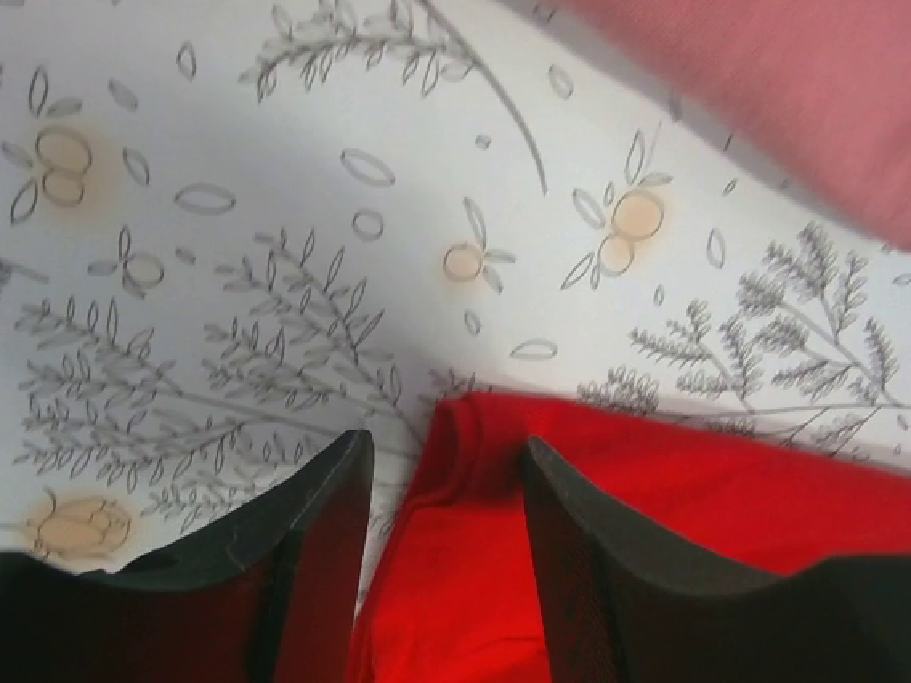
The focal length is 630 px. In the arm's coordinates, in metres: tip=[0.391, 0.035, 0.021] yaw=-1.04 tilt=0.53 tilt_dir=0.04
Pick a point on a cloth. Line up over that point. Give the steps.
Cloth: at (448, 653)
Going straight down, the gripper lands at: (437, 438)
Offset right in the picture ≈ 0.002 m
Offset up in the picture ≈ -0.075 m
Picture right, in the arm's axes = (cos(yaw), sin(yaw)) = (cos(-1.04), sin(-1.04)) = (0.506, -0.862)
Picture up, in the arm's axes = (-sin(yaw), cos(yaw)) = (0.862, 0.506)
Move = offset right * picture right + offset up * picture up = 0.002 * (0.506, -0.862) + (-0.075) * (0.862, 0.506) = (-0.064, -0.040) m
New position = tip + move = (0.391, 0.035) + (-0.064, -0.040) = (0.327, -0.005) m
Length of the move = sqrt((-0.064)^2 + (-0.040)^2) = 0.075 m
Lined up before the move (within 0.02 m)? 0.075 >= 0.02, so no
